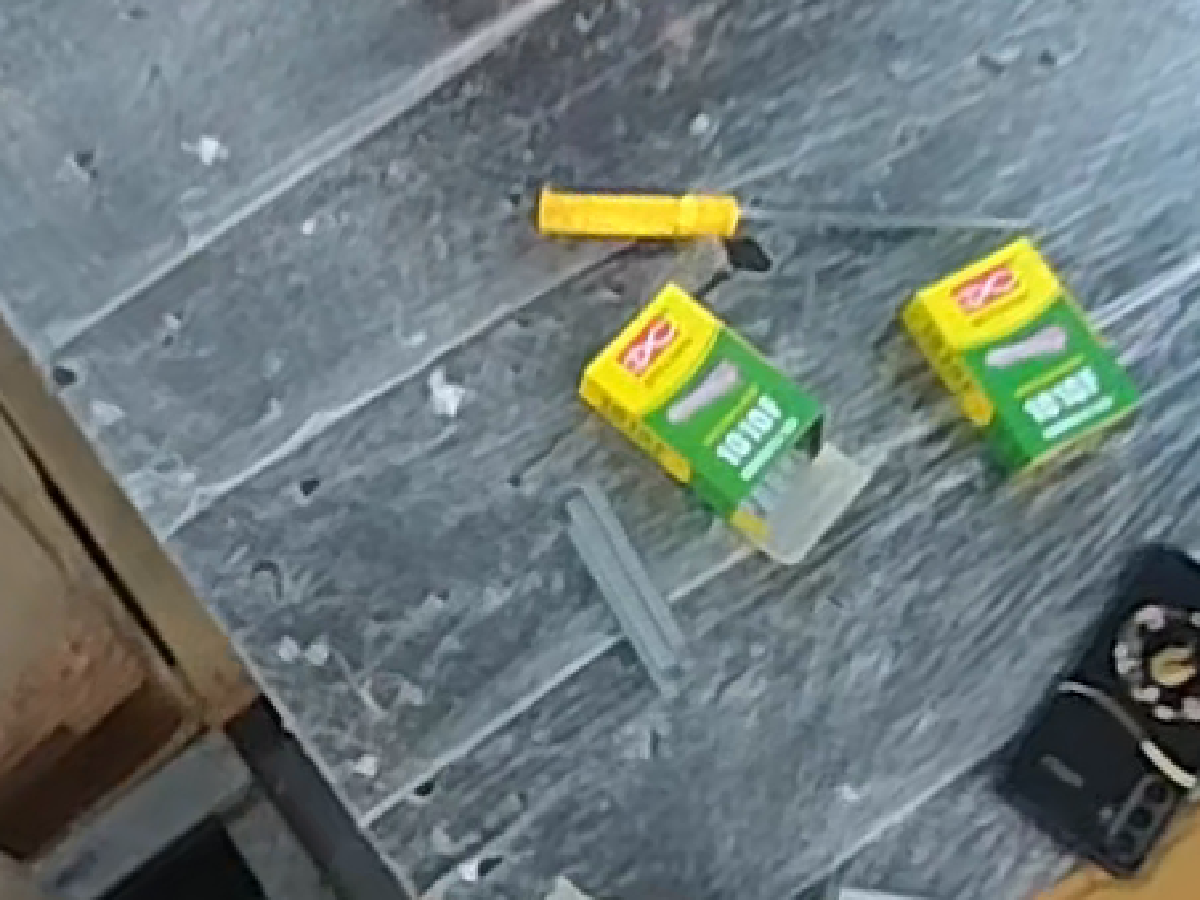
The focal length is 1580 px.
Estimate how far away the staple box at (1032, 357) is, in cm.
87.7
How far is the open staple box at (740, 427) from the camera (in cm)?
86.6
